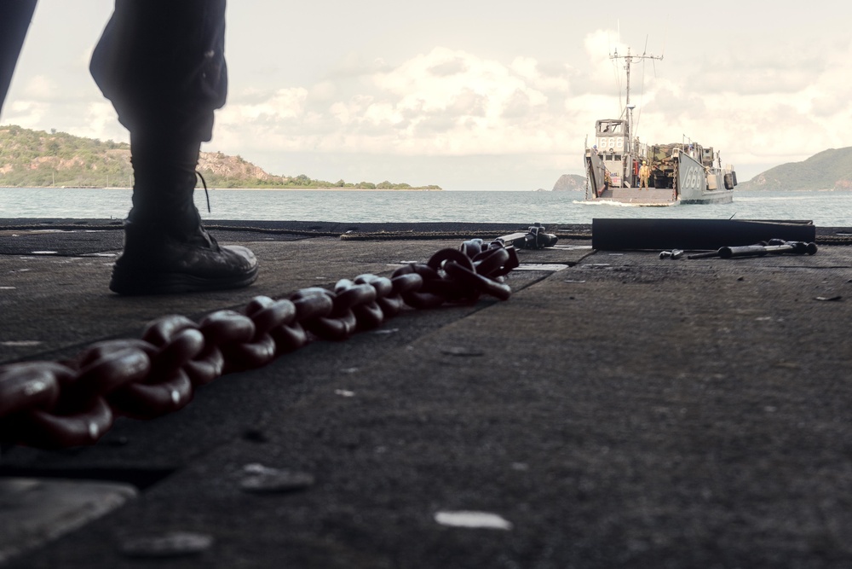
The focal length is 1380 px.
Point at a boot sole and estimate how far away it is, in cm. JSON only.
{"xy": [174, 282], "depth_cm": 256.5}
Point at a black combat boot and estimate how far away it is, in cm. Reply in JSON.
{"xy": [172, 231], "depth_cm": 257.9}
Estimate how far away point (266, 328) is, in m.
1.83
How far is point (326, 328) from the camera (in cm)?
197.0
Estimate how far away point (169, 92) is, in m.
2.55
